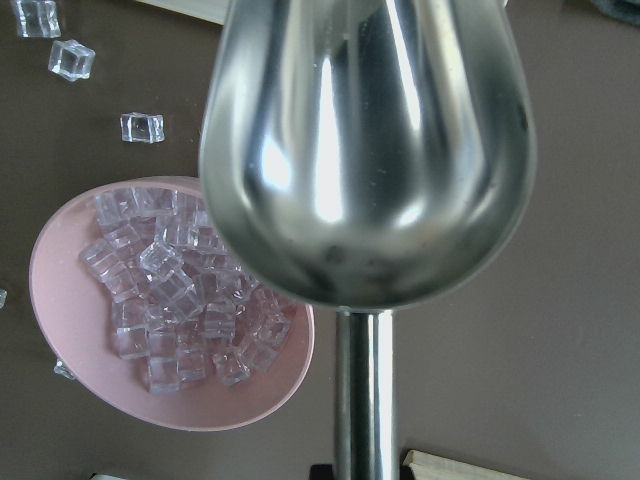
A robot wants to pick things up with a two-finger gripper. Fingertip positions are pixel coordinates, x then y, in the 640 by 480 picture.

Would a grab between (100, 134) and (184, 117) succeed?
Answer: Yes

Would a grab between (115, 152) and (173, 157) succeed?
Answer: No

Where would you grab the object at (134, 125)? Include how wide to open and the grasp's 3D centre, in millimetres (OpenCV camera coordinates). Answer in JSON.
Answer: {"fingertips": [[112, 123], [173, 131]], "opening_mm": 49, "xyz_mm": [-138, -86, 359]}

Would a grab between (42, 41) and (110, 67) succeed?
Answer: Yes

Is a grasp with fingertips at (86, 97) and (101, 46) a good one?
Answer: No

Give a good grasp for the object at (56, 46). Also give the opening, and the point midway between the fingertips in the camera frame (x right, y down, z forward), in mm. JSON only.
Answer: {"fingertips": [[48, 45], [101, 77]], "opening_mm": 44, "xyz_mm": [-184, -132, 344]}

